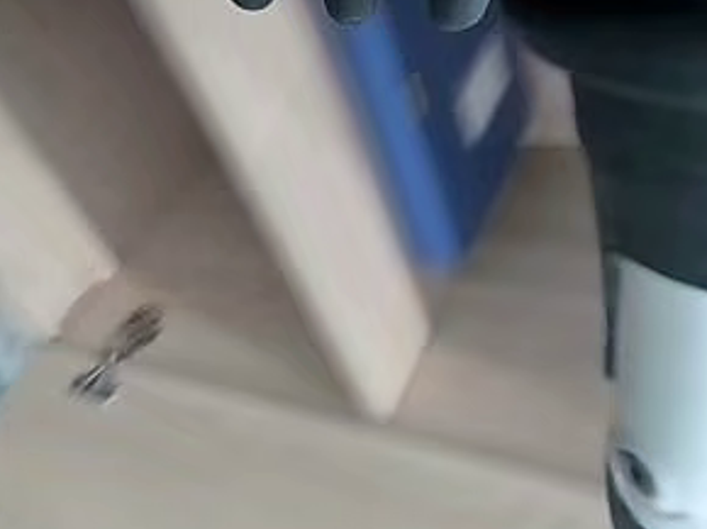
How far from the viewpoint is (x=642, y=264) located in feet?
0.248

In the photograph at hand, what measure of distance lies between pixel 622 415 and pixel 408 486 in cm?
47.7

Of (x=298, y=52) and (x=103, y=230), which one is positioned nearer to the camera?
(x=298, y=52)

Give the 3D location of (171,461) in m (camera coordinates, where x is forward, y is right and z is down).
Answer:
(0.628, -0.149, 0.159)

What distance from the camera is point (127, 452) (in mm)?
648

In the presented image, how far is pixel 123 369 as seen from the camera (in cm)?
70.2

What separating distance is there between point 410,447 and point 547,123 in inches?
13.25

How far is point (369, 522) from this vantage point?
54.3 centimetres

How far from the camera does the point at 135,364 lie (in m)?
0.701

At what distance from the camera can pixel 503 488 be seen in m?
0.526

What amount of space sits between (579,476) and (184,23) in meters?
0.375

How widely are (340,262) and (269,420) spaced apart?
182 mm

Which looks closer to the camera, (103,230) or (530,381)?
(530,381)

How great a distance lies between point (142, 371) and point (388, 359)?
250 mm

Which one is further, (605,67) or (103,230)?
(103,230)

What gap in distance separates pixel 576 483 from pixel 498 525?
0.056 m

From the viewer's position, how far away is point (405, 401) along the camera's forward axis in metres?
0.588

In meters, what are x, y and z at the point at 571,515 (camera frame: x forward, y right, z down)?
(0.504, 0.134, 0.155)

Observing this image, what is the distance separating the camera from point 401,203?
1.788 ft

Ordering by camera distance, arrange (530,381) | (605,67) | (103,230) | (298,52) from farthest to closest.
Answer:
(103,230) > (530,381) > (298,52) > (605,67)

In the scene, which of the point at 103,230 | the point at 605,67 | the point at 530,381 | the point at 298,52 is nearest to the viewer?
the point at 605,67

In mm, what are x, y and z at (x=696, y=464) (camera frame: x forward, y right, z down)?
(85, 35, 21)

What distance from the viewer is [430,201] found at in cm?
53.7
